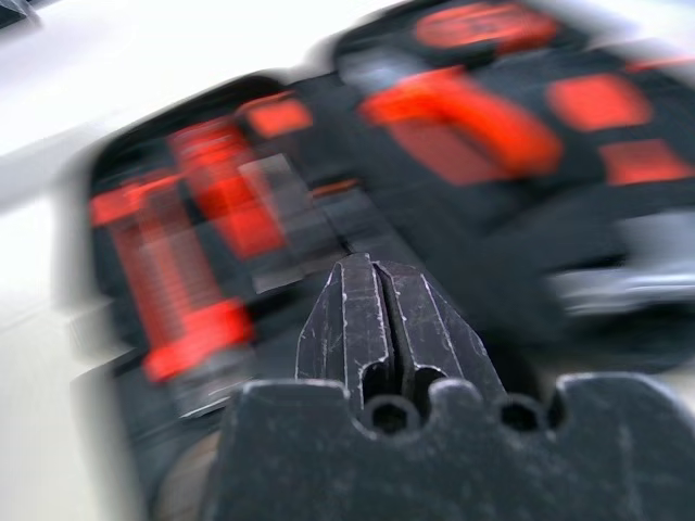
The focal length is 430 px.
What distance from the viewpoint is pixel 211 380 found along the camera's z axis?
159mm

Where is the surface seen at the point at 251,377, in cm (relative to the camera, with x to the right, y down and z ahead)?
(-3.4, 4.4, 15.8)

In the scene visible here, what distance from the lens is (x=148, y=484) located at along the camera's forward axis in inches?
5.58

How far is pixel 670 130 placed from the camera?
0.613 feet

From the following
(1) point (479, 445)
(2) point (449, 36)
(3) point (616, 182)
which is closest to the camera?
(1) point (479, 445)

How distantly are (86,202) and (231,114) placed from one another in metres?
0.093

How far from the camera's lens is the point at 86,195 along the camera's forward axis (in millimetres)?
226

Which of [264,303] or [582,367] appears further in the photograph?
[264,303]

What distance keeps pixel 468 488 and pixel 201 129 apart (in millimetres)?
243

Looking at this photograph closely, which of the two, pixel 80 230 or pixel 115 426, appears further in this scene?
pixel 80 230

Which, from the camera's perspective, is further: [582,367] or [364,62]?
[364,62]

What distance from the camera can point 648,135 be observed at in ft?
0.615

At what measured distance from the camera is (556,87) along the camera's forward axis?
8.47 inches

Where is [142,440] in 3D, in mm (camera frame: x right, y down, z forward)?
(-71, 64, 150)

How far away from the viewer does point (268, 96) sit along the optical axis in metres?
0.254

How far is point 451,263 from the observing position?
16.9cm

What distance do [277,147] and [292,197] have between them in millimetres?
38

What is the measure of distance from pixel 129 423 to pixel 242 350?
0.155 ft

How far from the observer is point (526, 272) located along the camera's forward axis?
159 millimetres

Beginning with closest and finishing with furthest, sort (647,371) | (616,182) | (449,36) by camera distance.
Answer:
(647,371)
(616,182)
(449,36)

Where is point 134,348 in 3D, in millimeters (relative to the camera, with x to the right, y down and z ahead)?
(-83, 36, 169)

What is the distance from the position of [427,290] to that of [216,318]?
118 millimetres

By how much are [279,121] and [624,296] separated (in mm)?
185
